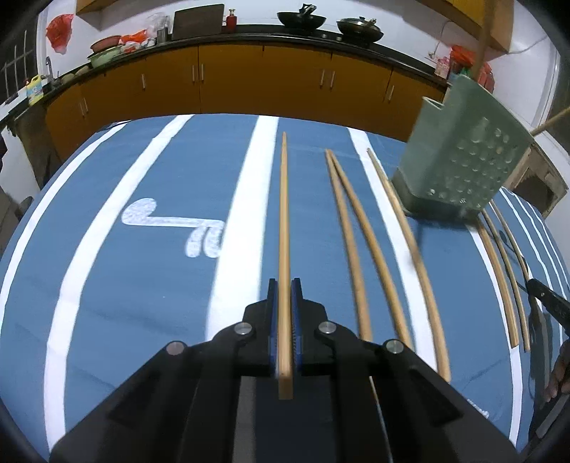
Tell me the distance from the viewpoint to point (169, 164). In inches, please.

7.8 inches

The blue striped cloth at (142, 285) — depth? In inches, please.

4.7 inches

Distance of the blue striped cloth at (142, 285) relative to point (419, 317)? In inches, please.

7.5 inches

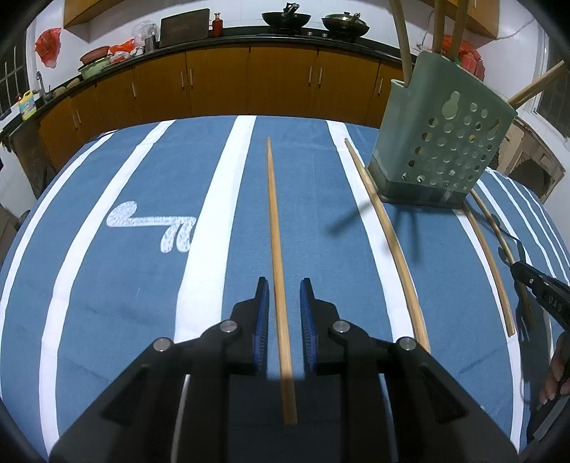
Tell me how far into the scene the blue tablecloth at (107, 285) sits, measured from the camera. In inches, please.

4.6 inches

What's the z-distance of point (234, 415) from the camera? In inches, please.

3.2 inches

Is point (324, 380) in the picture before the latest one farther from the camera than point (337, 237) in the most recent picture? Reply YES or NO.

NO

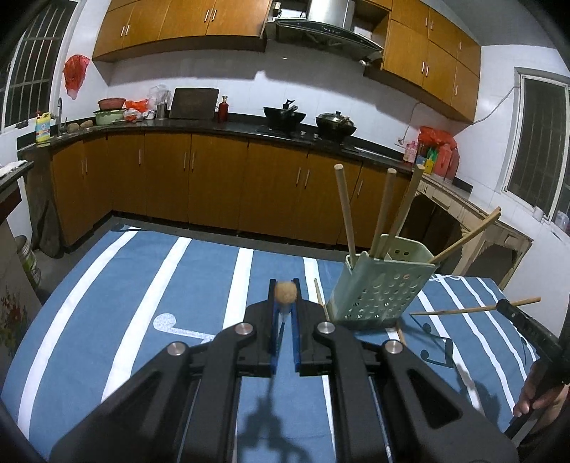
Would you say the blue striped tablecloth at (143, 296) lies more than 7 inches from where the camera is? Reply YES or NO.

YES

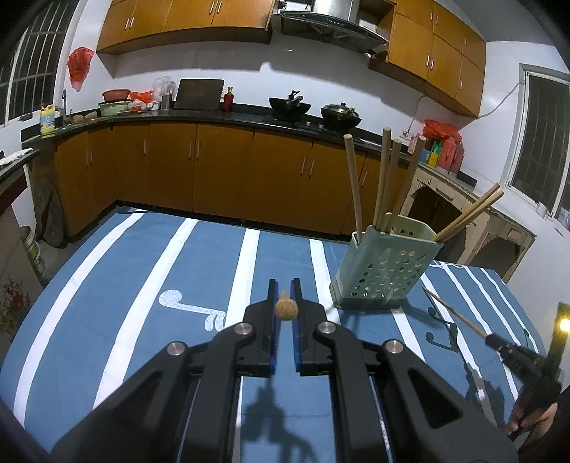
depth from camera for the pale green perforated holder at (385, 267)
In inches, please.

10.7 inches

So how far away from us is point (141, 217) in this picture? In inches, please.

15.5 inches

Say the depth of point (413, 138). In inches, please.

67.0 inches

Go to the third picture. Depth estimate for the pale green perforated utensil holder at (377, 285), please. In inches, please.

10.3 inches

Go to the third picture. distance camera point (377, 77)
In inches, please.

54.9 inches

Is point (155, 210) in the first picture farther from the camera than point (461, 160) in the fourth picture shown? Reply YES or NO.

NO

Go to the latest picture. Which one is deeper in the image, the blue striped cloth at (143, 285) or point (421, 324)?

point (421, 324)

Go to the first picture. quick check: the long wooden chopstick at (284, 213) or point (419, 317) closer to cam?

point (419, 317)

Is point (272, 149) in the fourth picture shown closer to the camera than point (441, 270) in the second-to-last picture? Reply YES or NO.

YES

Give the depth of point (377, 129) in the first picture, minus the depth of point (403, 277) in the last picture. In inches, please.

37.8 inches

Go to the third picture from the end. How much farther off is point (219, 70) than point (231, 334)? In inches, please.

35.2 inches

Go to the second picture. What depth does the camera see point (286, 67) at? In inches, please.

38.5 inches

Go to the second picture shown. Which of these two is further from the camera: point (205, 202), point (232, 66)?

point (232, 66)

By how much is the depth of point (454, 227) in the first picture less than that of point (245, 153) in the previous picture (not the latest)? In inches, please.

43.7 inches

